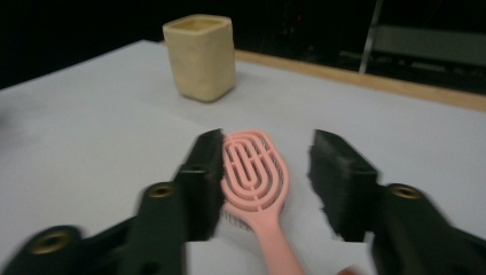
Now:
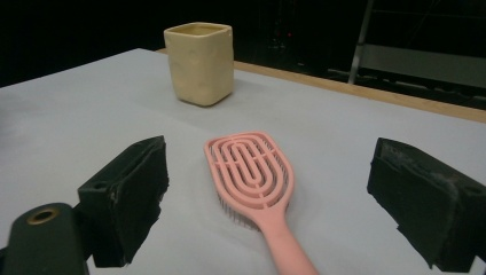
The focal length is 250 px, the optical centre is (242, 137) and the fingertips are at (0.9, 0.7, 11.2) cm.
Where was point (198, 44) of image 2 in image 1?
[197, 41]
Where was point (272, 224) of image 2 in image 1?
[265, 226]
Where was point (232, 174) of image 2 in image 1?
[228, 176]
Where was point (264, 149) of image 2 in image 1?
[261, 149]
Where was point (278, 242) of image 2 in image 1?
[269, 244]
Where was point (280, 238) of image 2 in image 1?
[271, 241]
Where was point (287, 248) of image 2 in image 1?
[278, 251]
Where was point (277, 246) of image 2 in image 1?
[268, 249]
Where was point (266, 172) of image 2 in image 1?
[261, 173]
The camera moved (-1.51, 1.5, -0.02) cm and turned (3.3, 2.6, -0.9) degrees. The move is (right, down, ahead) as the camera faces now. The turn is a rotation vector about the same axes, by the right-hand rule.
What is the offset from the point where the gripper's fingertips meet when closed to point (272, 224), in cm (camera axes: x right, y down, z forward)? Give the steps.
Match in image 1: (265, 226)
Lens distortion: small
Without the rotation = (265, 226) rotated by (-3.3, -2.6, 0.9) degrees = (252, 243)
Shift in x = 252 − 272 = -20 px
Pixels from centre = 252 − 242 = 10 px
Depth = (focal length × move right − pixels from centre × move ahead) / shift = (250 × (-1.51) − 10 × (-0.02)) / (-20) = (-377.5 − (-0.2)) / (-20) = -377.3 / (-20) = 18.9 cm
Right of the camera = (x − centre x) × depth / focal length = (272 − 242) × 18.9 / 250 = 2.3 cm
Down from the camera = (y − centre y) × depth / focal length = (224 − 137) × 18.9 / 250 = 6.6 cm
From the fingertips = (right, down, depth) − fingertips = (2.3, 6.6, 18.9) − (0.9, 0.7, 11.2) = (1.4, 5.9, 7.7) cm
If I closed now, would that point be between the fingertips? no
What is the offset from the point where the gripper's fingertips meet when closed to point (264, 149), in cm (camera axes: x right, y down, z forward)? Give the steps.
Match in image 1: (261, 149)
Lens distortion: small
Without the rotation = (261, 149) rotated by (-3.3, -2.6, 0.9) degrees = (249, 164)
Shift in x = 249 − 264 = -15 px
Pixels from centre = 249 − 242 = 7 px
Depth = (focal length × move right − pixels from centre × move ahead) / shift = (250 × (-1.51) − 7 × (-0.02)) / (-15) = (-377.5 − (-0.14)) / (-15) = -377.36 / (-15) = 25.2 cm
Right of the camera = (x − centre x) × depth / focal length = (264 − 242) × 25.2 / 250 = 2.2 cm
Down from the camera = (y − centre y) × depth / focal length = (149 − 137) × 25.2 / 250 = 1.2 cm
From the fingertips = (right, down, depth) − fingertips = (2.2, 1.2, 25.2) − (0.9, 0.7, 11.2) = (1.3, 0.5, 14.0) cm
If I closed now, would that point be between the fingertips? no
